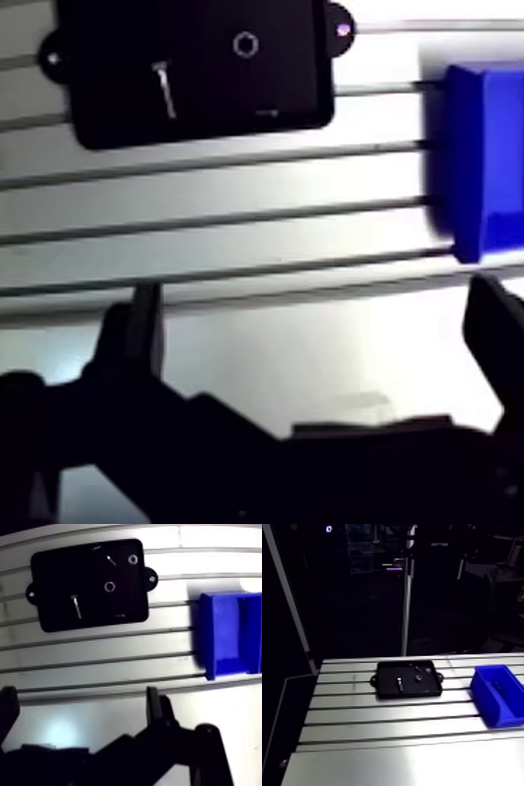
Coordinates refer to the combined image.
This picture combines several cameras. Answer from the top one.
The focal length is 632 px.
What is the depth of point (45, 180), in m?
0.510
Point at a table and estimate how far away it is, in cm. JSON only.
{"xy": [169, 220], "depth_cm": 52.5}
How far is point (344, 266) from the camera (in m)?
0.541
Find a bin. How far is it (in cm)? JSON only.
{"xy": [513, 154], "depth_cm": 50.0}
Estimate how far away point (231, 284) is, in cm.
54.4
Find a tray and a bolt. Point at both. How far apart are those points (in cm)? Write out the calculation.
Tray: pixel (107, 130), depth ~ 48.5 cm
Bolt: pixel (164, 86), depth ~ 46.5 cm
Gap in the image plane ~ 5.5 cm
Depth gap = 48.5 - 46.5 = 2.0 cm
Total distance = sqrt(gap in the image plane**2 + depth gap**2) = sqrt(5.5**2 + 2.0**2) = 5.9 cm
